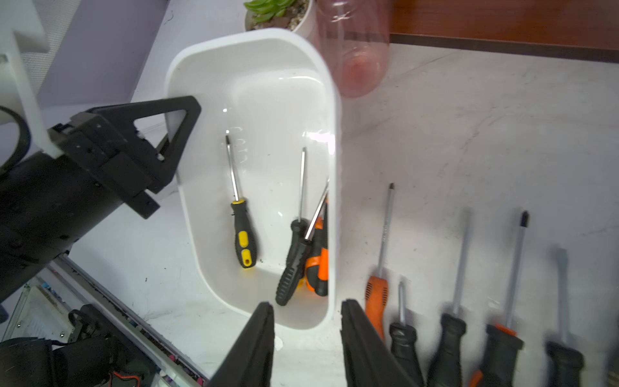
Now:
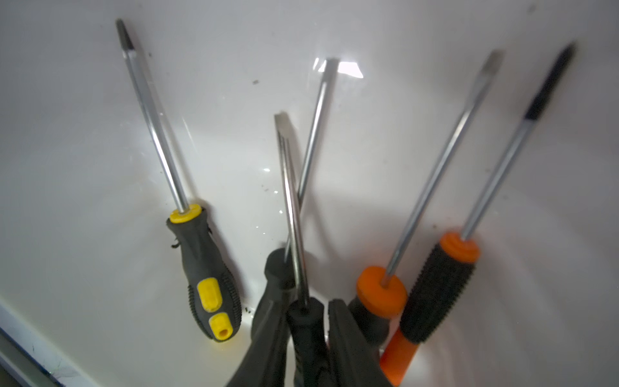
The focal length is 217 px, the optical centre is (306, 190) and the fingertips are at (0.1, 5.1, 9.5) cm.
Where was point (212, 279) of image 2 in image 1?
[245, 232]
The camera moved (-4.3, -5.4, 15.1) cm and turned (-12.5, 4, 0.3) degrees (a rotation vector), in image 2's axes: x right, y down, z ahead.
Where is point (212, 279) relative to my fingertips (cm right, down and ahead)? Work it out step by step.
Same point in image 1: (245, 232)
Lens distortion: small
Corrected for the turn = (245, 232) rotated by (12.5, -4, -0.3) degrees = (230, 185)
Parallax in y = 185 - 279 = -94 px
Pixels from centre = 185 - 190 = -5 px
Depth = (focal length × move down - pixels from centre × move ahead) / parallax = (217 × (-5.4) - (-5) × 15.1) / (-94) = (-1171.8 - (-75.5)) / (-94) = -1096.3 / (-94) = 11.7 cm
Right of the camera ≈ -5.0 cm
Down from the camera ≈ 4.5 cm
From the fingertips = (right, down, depth) - fingertips = (-5.0, 4.5, 11.7) - (0.1, 5.1, 9.5) = (-5.1, -0.6, 2.2) cm
Would closing now pinch that exact spot? no
